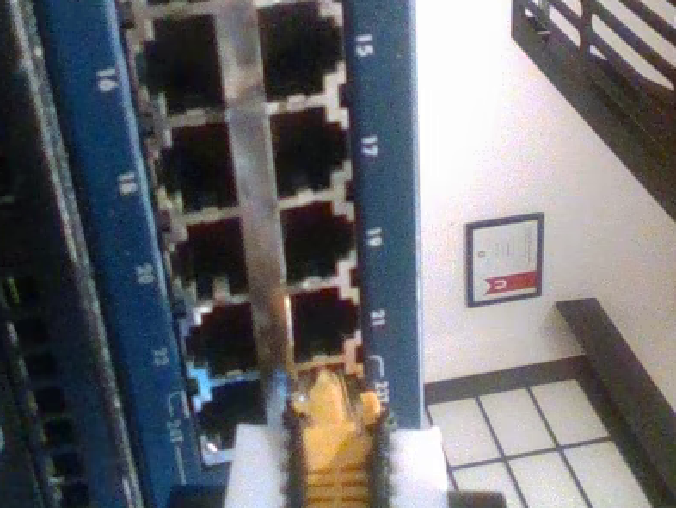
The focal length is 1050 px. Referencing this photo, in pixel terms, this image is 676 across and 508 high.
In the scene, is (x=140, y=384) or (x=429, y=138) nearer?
(x=140, y=384)

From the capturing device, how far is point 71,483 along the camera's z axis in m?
0.142

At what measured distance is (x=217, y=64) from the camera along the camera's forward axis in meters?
0.126

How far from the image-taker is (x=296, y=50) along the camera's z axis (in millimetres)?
128

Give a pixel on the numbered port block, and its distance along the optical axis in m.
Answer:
[236, 138], 0.131 m

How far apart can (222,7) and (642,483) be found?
13.130ft

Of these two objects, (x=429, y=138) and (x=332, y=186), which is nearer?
(x=332, y=186)

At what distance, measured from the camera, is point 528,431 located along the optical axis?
417.1cm

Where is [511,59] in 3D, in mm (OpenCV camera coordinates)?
(627, -701, 3757)

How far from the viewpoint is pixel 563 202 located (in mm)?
4167

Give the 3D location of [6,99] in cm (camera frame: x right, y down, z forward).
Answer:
(-3.6, -1.7, 11.3)

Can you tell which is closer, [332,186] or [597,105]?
[332,186]

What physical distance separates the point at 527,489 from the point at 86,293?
12.941 ft

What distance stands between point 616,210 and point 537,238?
336 millimetres

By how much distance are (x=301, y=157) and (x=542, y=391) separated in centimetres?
434.3

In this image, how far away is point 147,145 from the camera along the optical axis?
5.12 inches

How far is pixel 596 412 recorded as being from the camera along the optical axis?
13.845 feet

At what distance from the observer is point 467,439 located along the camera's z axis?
4.185 metres

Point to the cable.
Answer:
[332, 483]
